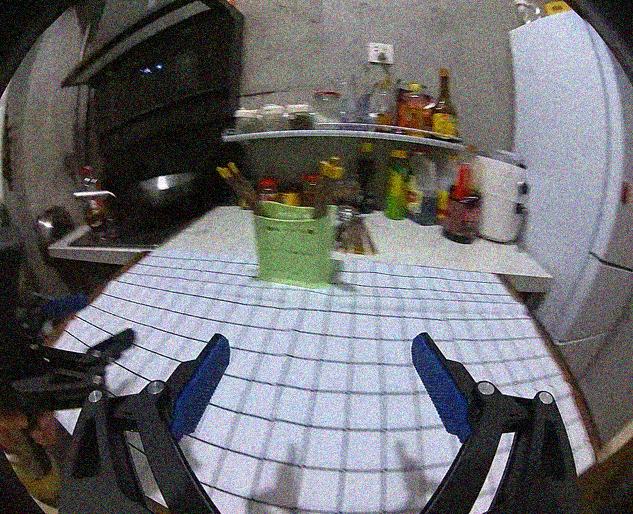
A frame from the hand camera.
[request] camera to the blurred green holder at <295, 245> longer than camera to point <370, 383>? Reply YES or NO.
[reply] YES
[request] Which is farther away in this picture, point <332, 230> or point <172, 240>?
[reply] point <172, 240>
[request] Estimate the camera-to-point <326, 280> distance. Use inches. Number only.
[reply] 17.5
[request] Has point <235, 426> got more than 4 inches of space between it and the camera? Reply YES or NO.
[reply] YES
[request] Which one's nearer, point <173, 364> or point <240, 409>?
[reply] point <240, 409>
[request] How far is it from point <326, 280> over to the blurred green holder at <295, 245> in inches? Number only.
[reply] 3.5
